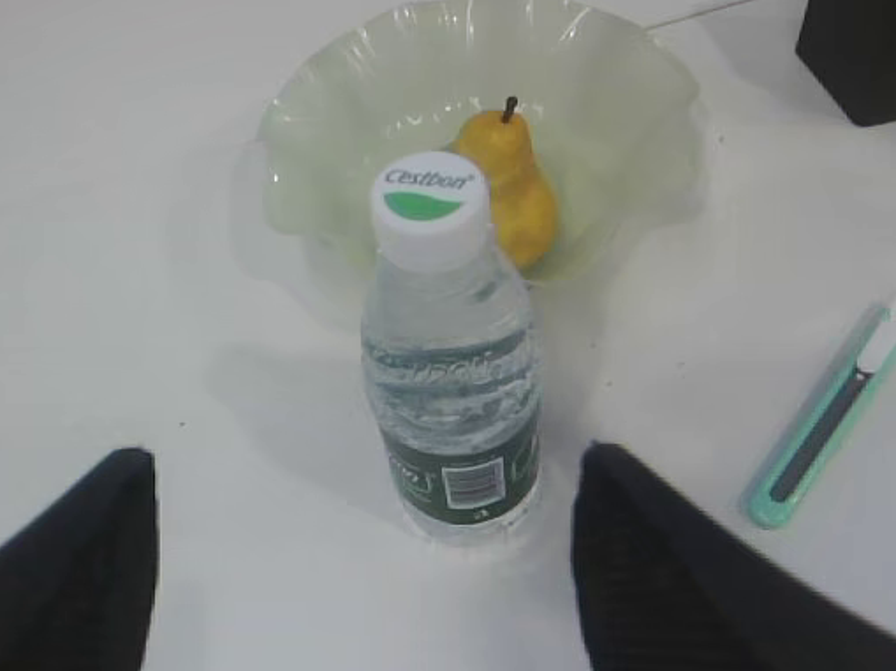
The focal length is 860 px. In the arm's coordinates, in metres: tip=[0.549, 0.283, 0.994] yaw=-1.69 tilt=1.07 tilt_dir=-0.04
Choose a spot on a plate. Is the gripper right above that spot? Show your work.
Plate: at (629, 81)
Where the gripper would land: below the picture
Offset right in the picture ≈ 0.117 m
Offset up in the picture ≈ 0.317 m
Picture right, in the arm's axes = (cos(yaw), sin(yaw)) = (cos(-1.69), sin(-1.69)) = (-0.119, -0.993)
Picture up, in the arm's axes = (-sin(yaw), cos(yaw)) = (0.993, -0.119)
Move = offset right × picture right + offset up × picture up = 0.117 × (-0.119, -0.993) + 0.317 × (0.993, -0.119) = (0.301, -0.154) m
Goal = tip + move = (0.549, 0.283) + (0.301, -0.154) = (0.850, 0.129) m
Distance to move = √(0.301² + (-0.154)²) = 0.338 m
Lined up (within 0.02 m)? 0.338 ≥ 0.02, so no
